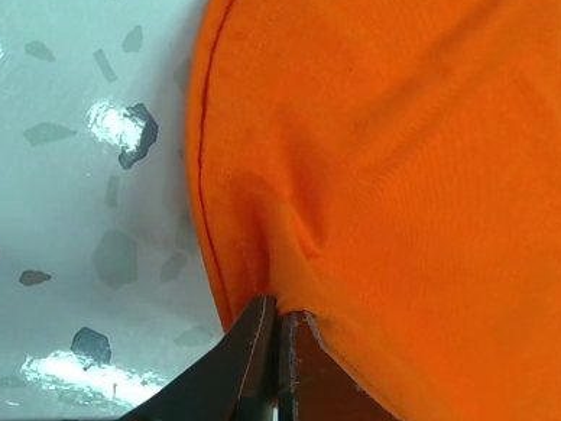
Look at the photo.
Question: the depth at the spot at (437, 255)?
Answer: 9.9 in, roughly.

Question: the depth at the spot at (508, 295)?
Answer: 10.9 in, roughly.

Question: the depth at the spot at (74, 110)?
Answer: 7.2 in, roughly.

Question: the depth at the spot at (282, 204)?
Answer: 8.1 in, roughly.

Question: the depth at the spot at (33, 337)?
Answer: 7.2 in, roughly.

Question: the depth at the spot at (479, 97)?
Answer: 9.9 in, roughly.

